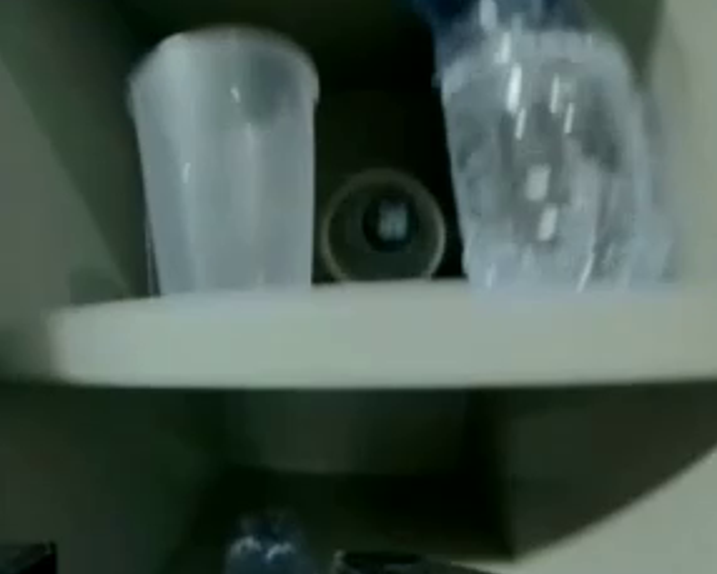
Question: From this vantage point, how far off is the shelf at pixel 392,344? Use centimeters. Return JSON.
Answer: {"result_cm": 9.3}

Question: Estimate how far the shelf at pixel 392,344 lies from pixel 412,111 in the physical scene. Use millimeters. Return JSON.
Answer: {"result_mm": 342}

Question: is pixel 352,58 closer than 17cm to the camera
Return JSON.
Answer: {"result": false}

